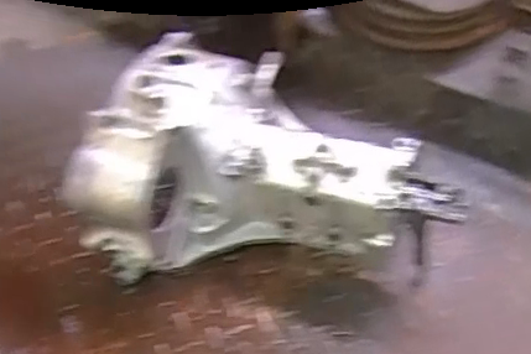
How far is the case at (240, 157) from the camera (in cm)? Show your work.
Endpoints: (61, 192), (464, 192)
Actual size ≈ 43.7 cm
Apparent size = 464 − 61 = 403 px
Focal length ≈ 710 px
Distance = focal length × actual size / apparent size = 710 × 43.7 / 403 = 77.0 cm
